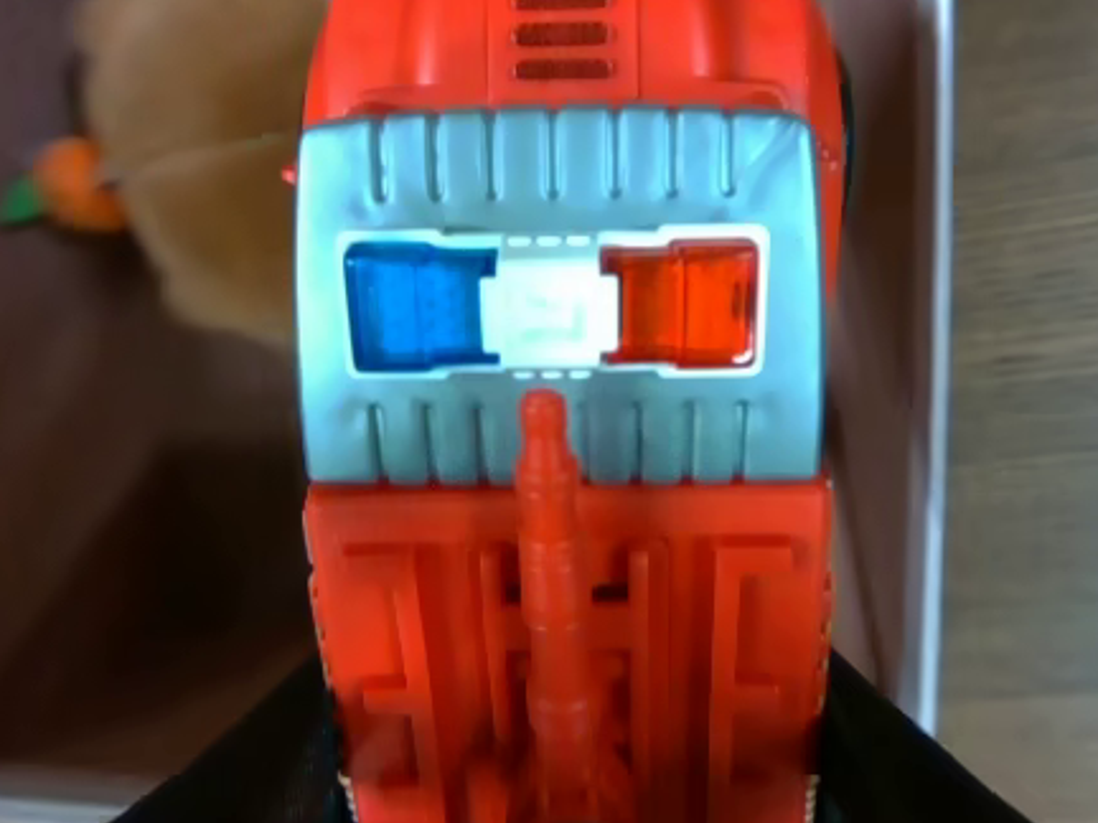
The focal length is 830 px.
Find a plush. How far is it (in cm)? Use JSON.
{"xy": [194, 34], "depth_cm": 14.1}
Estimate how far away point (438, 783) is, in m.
0.072
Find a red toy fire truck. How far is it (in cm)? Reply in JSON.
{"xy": [573, 151], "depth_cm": 6.4}
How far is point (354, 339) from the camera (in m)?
0.066
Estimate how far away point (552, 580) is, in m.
0.065
